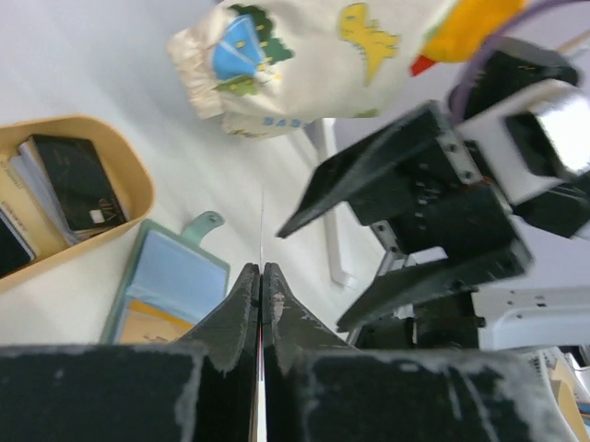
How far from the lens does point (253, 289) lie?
11.1 cm

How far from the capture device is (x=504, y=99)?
28.1cm

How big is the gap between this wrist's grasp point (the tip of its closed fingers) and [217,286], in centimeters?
25.0

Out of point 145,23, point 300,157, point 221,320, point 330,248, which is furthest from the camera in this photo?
point 300,157

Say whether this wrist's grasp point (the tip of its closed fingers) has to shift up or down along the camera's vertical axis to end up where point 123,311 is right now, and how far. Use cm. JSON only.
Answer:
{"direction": "down", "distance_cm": 5.1}

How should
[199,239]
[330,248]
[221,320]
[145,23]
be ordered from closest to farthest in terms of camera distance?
[221,320] < [199,239] < [145,23] < [330,248]

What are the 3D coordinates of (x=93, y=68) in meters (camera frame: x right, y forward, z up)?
(-0.208, 0.395, 0.157)

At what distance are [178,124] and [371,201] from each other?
268mm

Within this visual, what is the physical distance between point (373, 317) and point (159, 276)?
0.186 meters

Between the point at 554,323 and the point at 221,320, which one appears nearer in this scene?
the point at 221,320

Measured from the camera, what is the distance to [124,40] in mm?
449

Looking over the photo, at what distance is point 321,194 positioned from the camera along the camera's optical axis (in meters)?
0.266

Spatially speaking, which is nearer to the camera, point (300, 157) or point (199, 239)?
point (199, 239)

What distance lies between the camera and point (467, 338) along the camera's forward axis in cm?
45.2

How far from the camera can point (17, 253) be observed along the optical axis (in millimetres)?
249

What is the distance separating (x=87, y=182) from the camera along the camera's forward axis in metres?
0.306

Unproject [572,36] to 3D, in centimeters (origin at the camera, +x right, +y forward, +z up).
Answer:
(38.8, 58.3, 25.9)

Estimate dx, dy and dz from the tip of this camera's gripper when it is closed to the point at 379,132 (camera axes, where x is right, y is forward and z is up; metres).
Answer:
(0.066, 0.112, 0.076)

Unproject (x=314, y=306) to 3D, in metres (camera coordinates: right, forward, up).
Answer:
(0.024, 0.504, -0.107)

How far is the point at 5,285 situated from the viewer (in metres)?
0.234

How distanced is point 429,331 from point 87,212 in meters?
0.386

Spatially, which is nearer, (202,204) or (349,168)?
(349,168)

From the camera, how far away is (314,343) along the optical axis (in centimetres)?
7.6

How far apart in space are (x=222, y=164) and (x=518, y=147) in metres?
0.332

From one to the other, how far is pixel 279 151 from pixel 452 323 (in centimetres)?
33.1

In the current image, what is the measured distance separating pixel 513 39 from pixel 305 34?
0.149 m

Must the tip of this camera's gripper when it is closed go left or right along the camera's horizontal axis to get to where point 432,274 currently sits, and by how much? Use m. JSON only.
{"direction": "right", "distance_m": 0.102}
